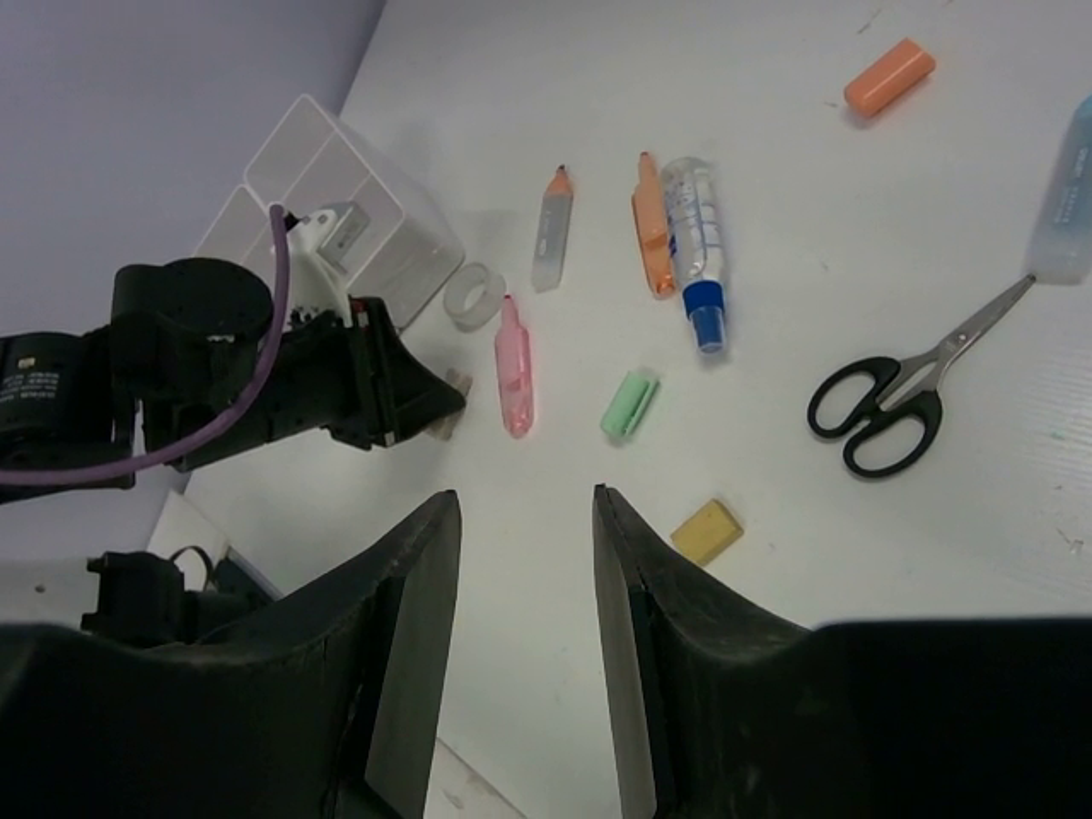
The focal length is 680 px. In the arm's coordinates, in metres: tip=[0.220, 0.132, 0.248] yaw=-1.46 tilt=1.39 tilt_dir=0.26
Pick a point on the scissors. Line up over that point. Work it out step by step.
Scissors: at (893, 374)
Spot straight below the gripper: (845, 625)
Gap right in the image ≈ 0.048 m
Gap up in the image ≈ 0.111 m
Image right, in the arm's axes = (cos(yaw), sin(yaw)) = (cos(-1.46), sin(-1.46)) = (0.111, -0.994)
Image up, in the arm's axes = (-sin(yaw), cos(yaw)) = (0.994, 0.111)
Move = gap right * image right + gap up * image up = 0.048 * (0.111, -0.994) + 0.111 * (0.994, 0.111) = (0.116, -0.035) m
Target = tip + move = (0.220, 0.132) + (0.116, -0.035) = (0.336, 0.097) m
Distance to move = sqrt(0.116^2 + (-0.035)^2) = 0.121 m
Lined up before the move (within 0.02 m)? 0.121 >= 0.02, so no
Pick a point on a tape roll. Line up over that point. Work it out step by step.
Tape roll: at (475, 290)
Spot straight below the gripper: (845, 625)
Gap right in the image ≈ -0.233 m
Gap up in the image ≈ 0.288 m
Image right, in the arm's axes = (cos(yaw), sin(yaw)) = (cos(-1.46), sin(-1.46)) = (0.111, -0.994)
Image up, in the arm's axes = (-sin(yaw), cos(yaw)) = (0.994, 0.111)
Move = gap right * image right + gap up * image up = -0.233 * (0.111, -0.994) + 0.288 * (0.994, 0.111) = (0.260, 0.264) m
Target = tip + move = (0.220, 0.132) + (0.260, 0.264) = (0.480, 0.396) m
Distance to move = sqrt(0.260^2 + 0.264^2) = 0.371 m
Lined up before the move (within 0.02 m)? 0.371 >= 0.02, so no
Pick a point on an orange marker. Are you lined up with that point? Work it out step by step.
Orange marker: at (650, 214)
Spot straight below the gripper: (845, 625)
Gap right in the image ≈ -0.063 m
Gap up in the image ≈ 0.265 m
Image right, in the arm's axes = (cos(yaw), sin(yaw)) = (cos(-1.46), sin(-1.46)) = (0.111, -0.994)
Image up, in the arm's axes = (-sin(yaw), cos(yaw)) = (0.994, 0.111)
Move = gap right * image right + gap up * image up = -0.063 * (0.111, -0.994) + 0.265 * (0.994, 0.111) = (0.256, 0.092) m
Target = tip + move = (0.220, 0.132) + (0.256, 0.092) = (0.476, 0.224) m
Distance to move = sqrt(0.256^2 + 0.092^2) = 0.272 m
Lined up (within 0.02 m)? 0.272 >= 0.02, so no
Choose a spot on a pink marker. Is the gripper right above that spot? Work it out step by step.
Pink marker: at (514, 342)
Spot straight below the gripper: (845, 625)
Gap right in the image ≈ -0.185 m
Gap up in the image ≈ 0.218 m
Image right, in the arm's axes = (cos(yaw), sin(yaw)) = (cos(-1.46), sin(-1.46)) = (0.111, -0.994)
Image up, in the arm's axes = (-sin(yaw), cos(yaw)) = (0.994, 0.111)
Move = gap right * image right + gap up * image up = -0.185 * (0.111, -0.994) + 0.218 * (0.994, 0.111) = (0.196, 0.208) m
Target = tip + move = (0.220, 0.132) + (0.196, 0.208) = (0.416, 0.340) m
Distance to move = sqrt(0.196^2 + 0.208^2) = 0.286 m
Lined up (within 0.02 m)? 0.286 >= 0.02, so no
